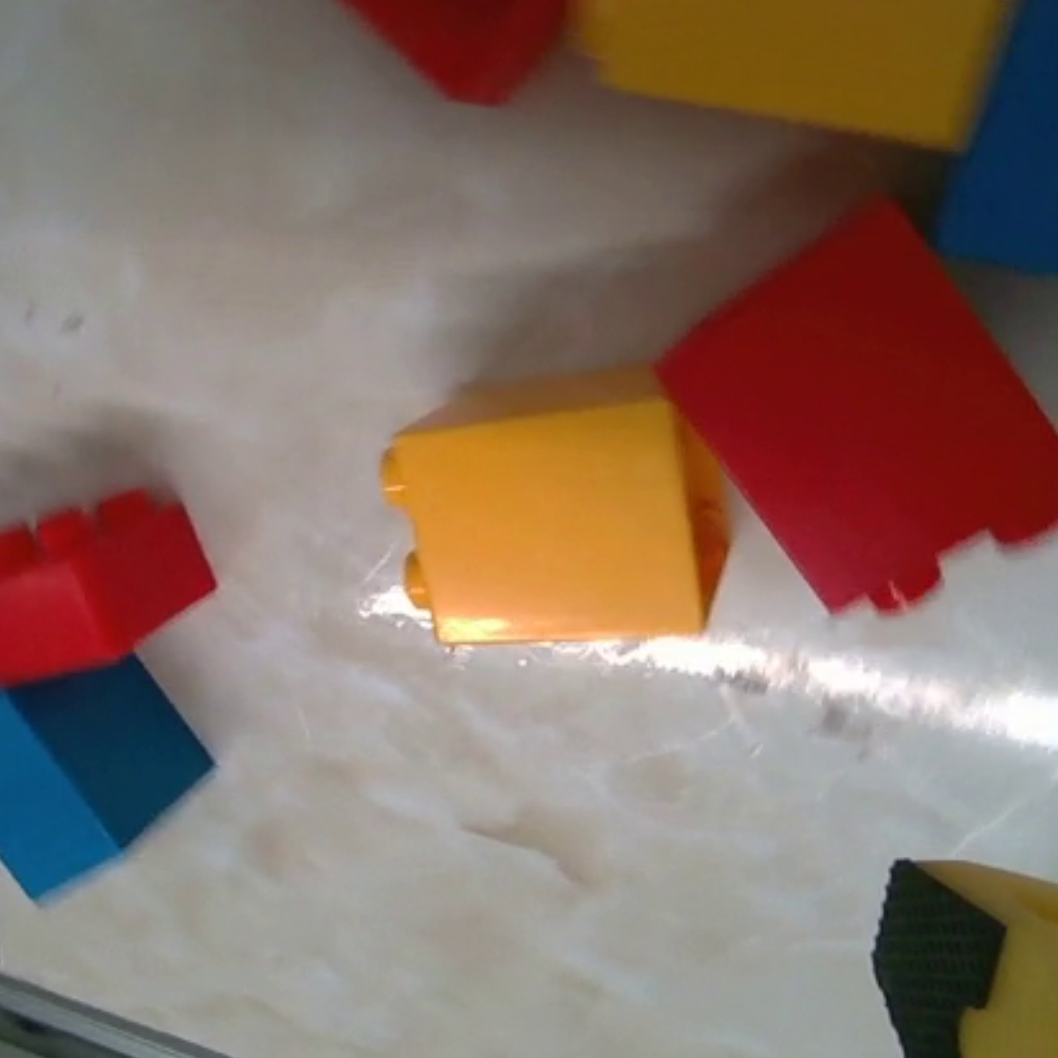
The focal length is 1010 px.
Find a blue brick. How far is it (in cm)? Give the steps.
Location: (68, 763)
Endpoints: (14, 686), (131, 842)
Apparent span = √((131 - 14)² + (842 - 686)²) = 195 px
Actual span ≈ 3.6 cm
Depth = focal length · actual span / apparent span = 1010 · 3.6 / 195 = 18.6 cm
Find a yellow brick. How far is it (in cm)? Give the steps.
Location: (846, 16)
Endpoints: (581, 25), (1005, 25)
Apparent span = 1005 - 581 = 424 px
Actual span ≈ 4.3 cm
Depth = focal length · actual span / apparent span = 1010 · 4.3 / 424 = 10.2 cm
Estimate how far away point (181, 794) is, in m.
0.203
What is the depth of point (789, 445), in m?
0.118
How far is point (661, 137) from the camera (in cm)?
14.2
